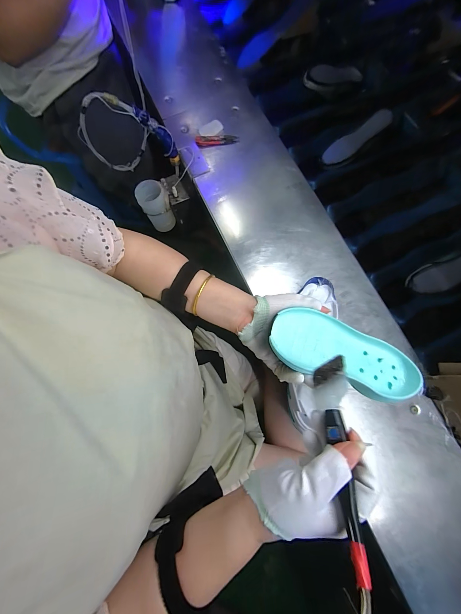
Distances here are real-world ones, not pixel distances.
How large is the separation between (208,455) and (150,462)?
8.33 inches

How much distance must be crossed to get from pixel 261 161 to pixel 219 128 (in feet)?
0.432

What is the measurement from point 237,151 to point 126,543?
687 mm

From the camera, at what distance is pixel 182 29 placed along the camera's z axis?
682 millimetres

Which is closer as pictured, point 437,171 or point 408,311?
point 408,311

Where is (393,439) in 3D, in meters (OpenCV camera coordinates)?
(0.289, 0.236, 0.432)

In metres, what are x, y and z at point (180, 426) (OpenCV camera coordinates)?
(-0.055, 0.132, 0.267)

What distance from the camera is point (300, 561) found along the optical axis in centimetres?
104.3

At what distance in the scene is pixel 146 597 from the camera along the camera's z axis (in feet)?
0.702

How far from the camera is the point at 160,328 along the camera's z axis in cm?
26.0

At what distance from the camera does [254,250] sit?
1.713 feet

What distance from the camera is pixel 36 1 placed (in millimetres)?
503

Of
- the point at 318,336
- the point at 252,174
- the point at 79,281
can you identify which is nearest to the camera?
the point at 79,281

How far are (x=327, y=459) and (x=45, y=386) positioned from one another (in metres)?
0.213

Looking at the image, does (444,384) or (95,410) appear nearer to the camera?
(95,410)

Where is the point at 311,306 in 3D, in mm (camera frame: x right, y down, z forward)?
(106, -1, 319)

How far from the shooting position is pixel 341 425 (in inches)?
8.64

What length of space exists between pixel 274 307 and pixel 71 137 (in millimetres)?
842

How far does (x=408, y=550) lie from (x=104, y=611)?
453 millimetres

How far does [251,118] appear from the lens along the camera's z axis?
61.5 centimetres

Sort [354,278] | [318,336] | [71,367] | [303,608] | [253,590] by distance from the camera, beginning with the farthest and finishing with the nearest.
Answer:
[253,590] > [303,608] > [354,278] > [318,336] > [71,367]

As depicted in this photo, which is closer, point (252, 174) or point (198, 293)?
point (198, 293)

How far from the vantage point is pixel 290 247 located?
522 millimetres
